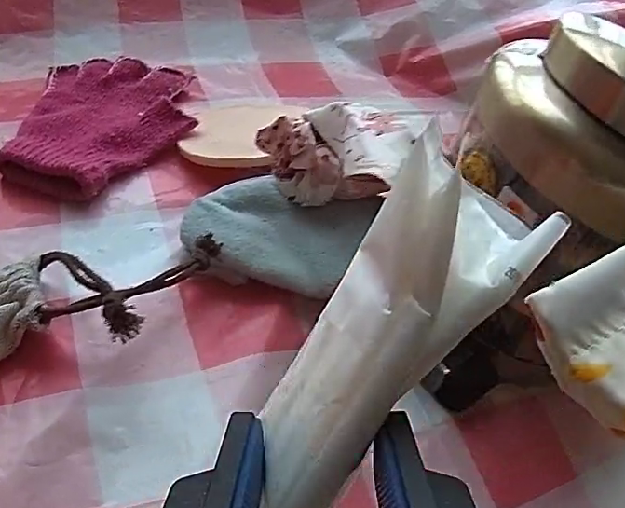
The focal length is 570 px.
Give the depth of the spot at (x=65, y=19) relative to the camera. (in centimeters) Round it. -> The spot at (x=65, y=19) appears at a camera distance of 42 centimeters.
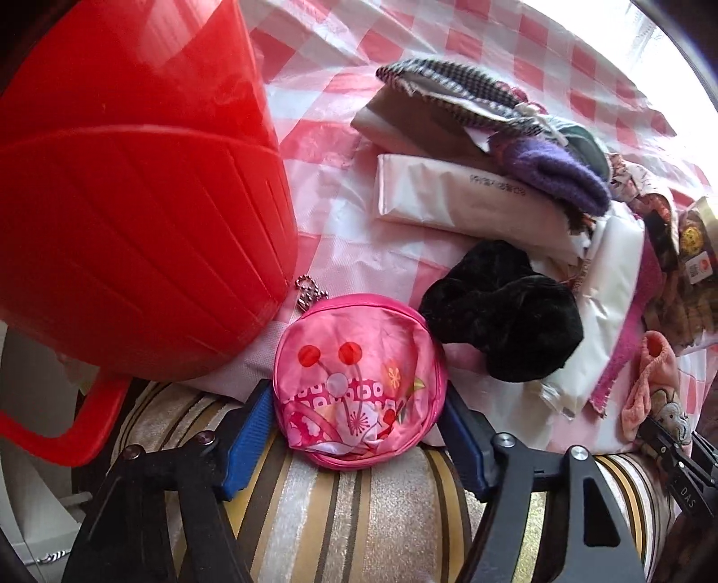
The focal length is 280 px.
Give the depth of the spot at (x=469, y=183) relative to the camera. (in centimeters) Round it. -> The spot at (x=469, y=183) appears at a camera distance of 13 centimeters.
